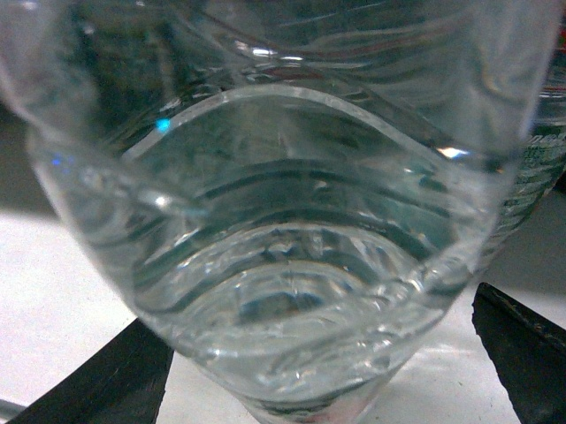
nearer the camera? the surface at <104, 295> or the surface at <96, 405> The surface at <96, 405>
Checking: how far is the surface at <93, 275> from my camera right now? Roughly 21.8 centimeters
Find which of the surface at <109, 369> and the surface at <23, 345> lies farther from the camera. The surface at <23, 345>
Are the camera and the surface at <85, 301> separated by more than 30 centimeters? No
